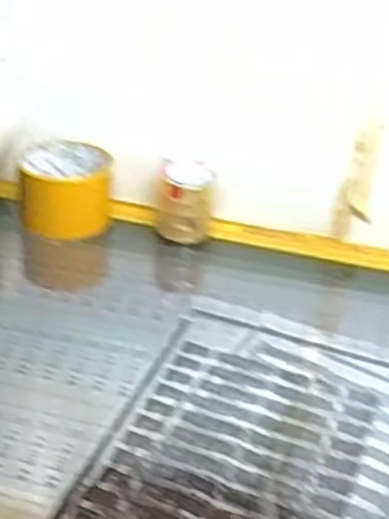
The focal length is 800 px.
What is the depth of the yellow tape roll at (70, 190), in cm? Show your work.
Edge pixels: (65, 140), (65, 241)
Physical span ≈ 9.0 cm
Apparent span = 241 − 140 = 101 px
Distance from the camera = focal length × physical span ÷ apparent span = 800 × 9.0 ÷ 101 = 71.3 cm
